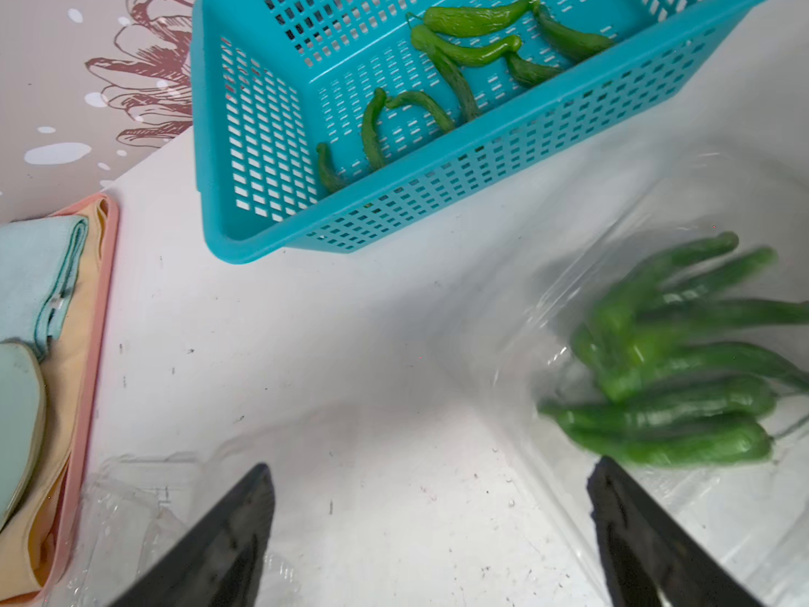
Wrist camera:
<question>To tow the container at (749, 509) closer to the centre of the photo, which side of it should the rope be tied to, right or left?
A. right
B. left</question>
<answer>B.</answer>
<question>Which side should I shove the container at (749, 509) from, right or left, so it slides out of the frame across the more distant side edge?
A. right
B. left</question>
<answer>A.</answer>
